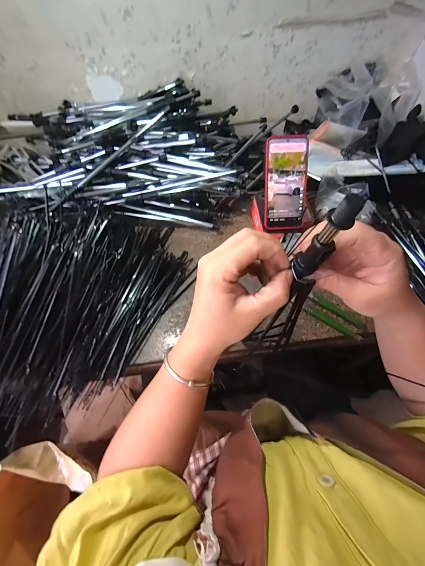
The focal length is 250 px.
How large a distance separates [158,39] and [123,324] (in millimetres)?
644

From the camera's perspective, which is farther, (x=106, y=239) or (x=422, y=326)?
(x=106, y=239)

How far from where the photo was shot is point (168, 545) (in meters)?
0.176

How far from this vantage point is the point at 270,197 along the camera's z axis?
1.563 feet

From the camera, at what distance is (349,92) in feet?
2.026

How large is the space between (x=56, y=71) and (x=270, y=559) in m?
0.914

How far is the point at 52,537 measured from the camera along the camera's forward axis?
210 millimetres

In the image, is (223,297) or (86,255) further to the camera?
(86,255)

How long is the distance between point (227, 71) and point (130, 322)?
2.208ft

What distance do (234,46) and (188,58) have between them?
0.115 m

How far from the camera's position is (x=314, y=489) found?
200 millimetres

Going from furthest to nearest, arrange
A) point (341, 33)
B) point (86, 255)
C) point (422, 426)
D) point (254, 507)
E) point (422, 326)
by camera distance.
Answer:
1. point (341, 33)
2. point (86, 255)
3. point (422, 426)
4. point (422, 326)
5. point (254, 507)

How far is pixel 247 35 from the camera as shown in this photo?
580 millimetres

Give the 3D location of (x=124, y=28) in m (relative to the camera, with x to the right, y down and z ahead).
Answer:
(-0.194, -0.561, 0.546)

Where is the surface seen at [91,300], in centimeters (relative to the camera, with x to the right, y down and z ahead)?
(-21.0, 3.0, 43.2)

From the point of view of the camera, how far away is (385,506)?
174 mm

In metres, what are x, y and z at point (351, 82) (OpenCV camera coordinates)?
(0.365, -0.529, 0.652)

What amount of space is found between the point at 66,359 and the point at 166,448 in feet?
0.830

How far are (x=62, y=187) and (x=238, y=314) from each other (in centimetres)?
55.4

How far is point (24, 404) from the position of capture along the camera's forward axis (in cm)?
38.1

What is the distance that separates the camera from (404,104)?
655 mm

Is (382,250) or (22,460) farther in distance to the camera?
(22,460)

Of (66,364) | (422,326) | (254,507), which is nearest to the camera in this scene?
(254,507)
